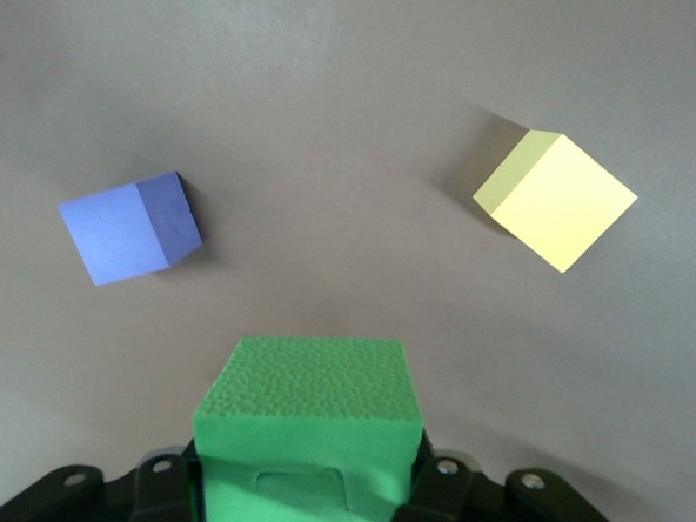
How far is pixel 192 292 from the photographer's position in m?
0.379

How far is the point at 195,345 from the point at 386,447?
31.4 centimetres

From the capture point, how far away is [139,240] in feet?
0.996

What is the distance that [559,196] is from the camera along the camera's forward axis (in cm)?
26.9

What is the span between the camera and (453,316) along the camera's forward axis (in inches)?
14.43

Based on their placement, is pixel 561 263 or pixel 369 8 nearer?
pixel 561 263

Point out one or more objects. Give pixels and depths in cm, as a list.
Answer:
- green block [306,394]: 12.5 cm

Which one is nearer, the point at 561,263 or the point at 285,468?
the point at 285,468

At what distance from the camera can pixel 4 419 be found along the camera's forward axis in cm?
43.9

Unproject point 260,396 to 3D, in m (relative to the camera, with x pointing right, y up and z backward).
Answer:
(-0.024, -0.037, -0.123)

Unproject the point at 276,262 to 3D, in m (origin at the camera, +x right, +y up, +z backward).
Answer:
(-0.057, -0.002, -0.364)

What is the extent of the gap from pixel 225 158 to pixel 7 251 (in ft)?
0.697

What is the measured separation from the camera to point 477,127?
32.1 cm

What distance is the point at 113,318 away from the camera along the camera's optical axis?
1.290ft

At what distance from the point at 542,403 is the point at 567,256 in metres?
0.164

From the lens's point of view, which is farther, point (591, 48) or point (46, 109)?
point (46, 109)

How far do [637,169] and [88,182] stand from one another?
1.345ft

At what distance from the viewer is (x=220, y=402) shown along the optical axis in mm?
120
